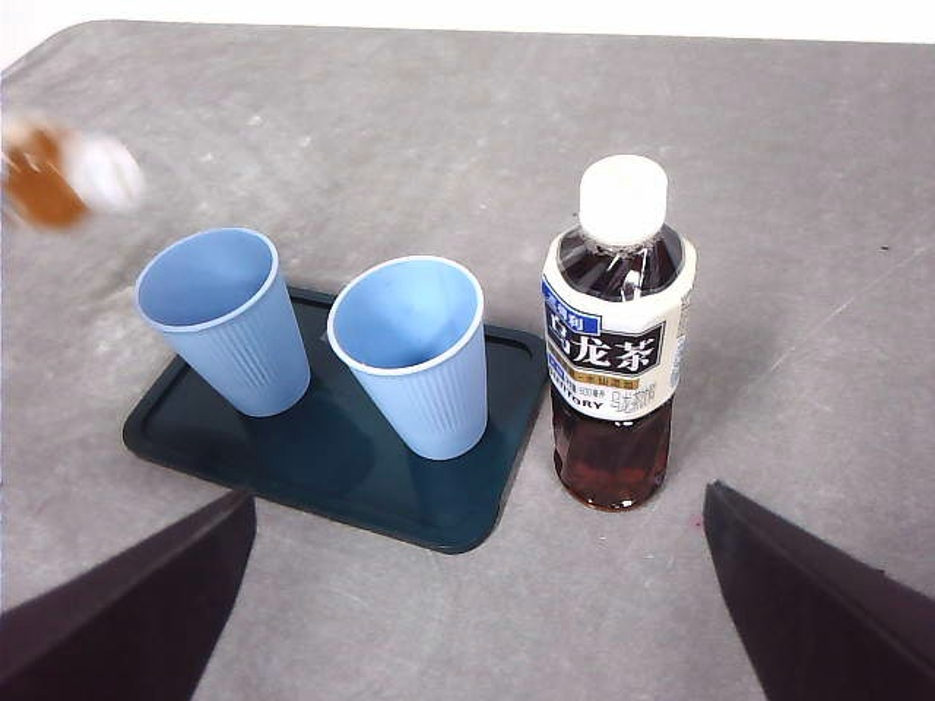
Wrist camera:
To set a cup down right next to the dark bottle @ (615, 342), which side of the image should it go on, left or right? -> Right
If a hook dragged the tray @ (192, 440) horizontally until it lined up with the picture's centre, would it move left or right? -> Right
